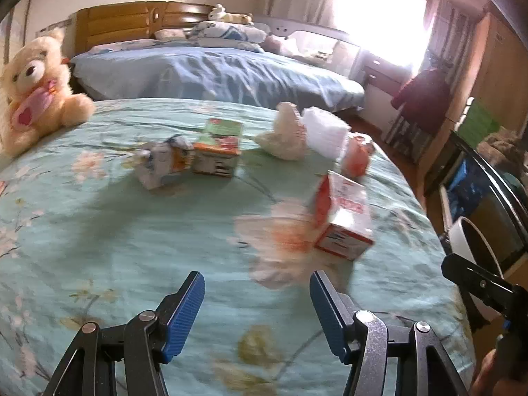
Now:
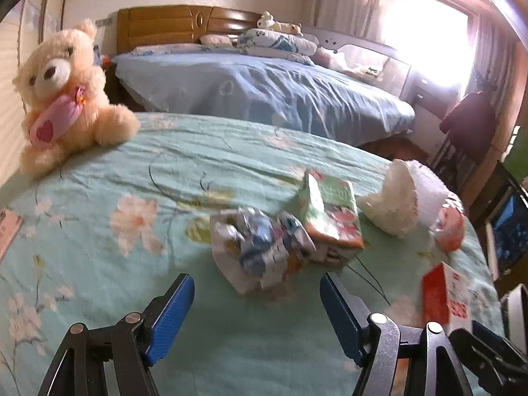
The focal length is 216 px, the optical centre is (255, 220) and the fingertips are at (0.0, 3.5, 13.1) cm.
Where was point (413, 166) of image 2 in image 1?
[312, 111]
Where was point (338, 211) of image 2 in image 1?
[225, 138]
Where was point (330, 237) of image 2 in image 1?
[212, 149]
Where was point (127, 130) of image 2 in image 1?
[85, 111]
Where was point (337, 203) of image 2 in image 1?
[226, 134]
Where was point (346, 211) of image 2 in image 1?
[232, 137]
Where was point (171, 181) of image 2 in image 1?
[115, 140]
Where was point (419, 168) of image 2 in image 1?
[319, 113]
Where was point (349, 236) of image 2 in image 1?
[228, 149]
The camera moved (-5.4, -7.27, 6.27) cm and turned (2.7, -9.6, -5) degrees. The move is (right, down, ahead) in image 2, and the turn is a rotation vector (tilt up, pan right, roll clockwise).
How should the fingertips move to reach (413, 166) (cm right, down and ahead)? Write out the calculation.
In image 1: (312, 111)
Lens distortion: too large to triangulate
Depth by eye ≈ 20.8 cm
Right of the camera ≈ 19.7 cm
Down from the camera ≈ -6.7 cm
Offset = (right, down, depth) − fingertips = (19.7, -6.7, 20.8) − (0.0, 3.5, 13.1) = (19.7, -10.2, 7.7) cm
Between the fingers? no
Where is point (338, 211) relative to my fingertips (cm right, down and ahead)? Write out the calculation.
In image 1: (225, 138)
Lens distortion: too large to triangulate
Depth by eye ≈ 16.2 cm
Right of the camera ≈ 6.6 cm
Down from the camera ≈ -0.7 cm
Offset = (right, down, depth) − fingertips = (6.6, -0.7, 16.2) − (0.0, 3.5, 13.1) = (6.6, -4.2, 3.1) cm
Between the fingers? no
